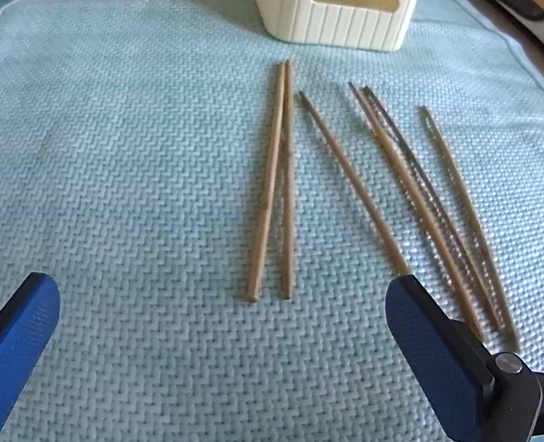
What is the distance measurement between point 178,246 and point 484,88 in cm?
38.9

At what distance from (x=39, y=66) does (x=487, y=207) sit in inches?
16.06

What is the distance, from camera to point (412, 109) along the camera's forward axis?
1.135ft

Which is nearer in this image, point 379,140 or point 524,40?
point 379,140

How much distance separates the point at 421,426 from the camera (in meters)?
0.181

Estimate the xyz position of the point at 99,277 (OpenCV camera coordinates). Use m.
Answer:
(-0.093, 0.033, 0.202)

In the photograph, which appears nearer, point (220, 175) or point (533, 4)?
point (220, 175)

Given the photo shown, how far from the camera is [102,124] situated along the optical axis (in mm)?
271

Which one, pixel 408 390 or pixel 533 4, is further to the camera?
pixel 533 4

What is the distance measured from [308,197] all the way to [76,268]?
152mm

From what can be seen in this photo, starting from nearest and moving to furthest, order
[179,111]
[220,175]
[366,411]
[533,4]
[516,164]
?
1. [366,411]
2. [220,175]
3. [179,111]
4. [516,164]
5. [533,4]

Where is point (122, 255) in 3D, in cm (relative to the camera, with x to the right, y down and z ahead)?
(-8.3, 2.1, 21.3)

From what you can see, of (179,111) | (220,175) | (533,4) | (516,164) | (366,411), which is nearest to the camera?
(366,411)

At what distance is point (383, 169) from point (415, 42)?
0.836 ft

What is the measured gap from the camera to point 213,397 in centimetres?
17.7

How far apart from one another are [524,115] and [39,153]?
488 mm

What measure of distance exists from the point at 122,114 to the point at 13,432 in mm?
234

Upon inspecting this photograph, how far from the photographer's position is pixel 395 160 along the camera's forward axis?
0.285m

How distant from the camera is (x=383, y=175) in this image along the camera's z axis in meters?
0.280

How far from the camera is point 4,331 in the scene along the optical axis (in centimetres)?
7.6

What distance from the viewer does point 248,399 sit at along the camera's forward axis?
17.9 cm

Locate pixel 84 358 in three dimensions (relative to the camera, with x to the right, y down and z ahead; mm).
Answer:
(-90, 71, 174)

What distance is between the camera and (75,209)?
0.224 m
